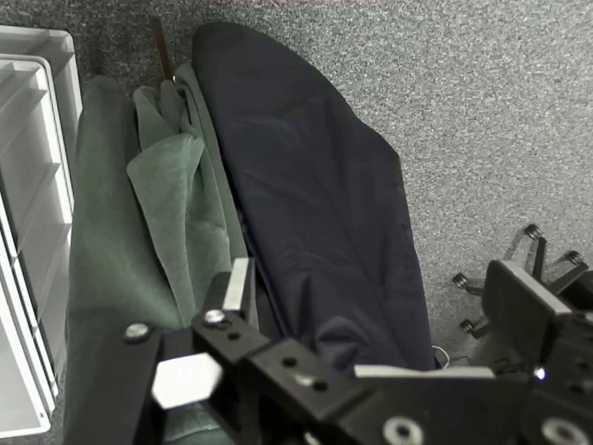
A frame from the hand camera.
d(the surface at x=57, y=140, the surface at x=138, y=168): 23 in.
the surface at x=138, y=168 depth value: 18 in.
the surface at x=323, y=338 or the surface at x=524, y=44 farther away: The surface at x=524, y=44.
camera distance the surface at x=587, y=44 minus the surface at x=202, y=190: 37 in.
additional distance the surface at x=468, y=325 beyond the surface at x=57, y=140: 49 in.
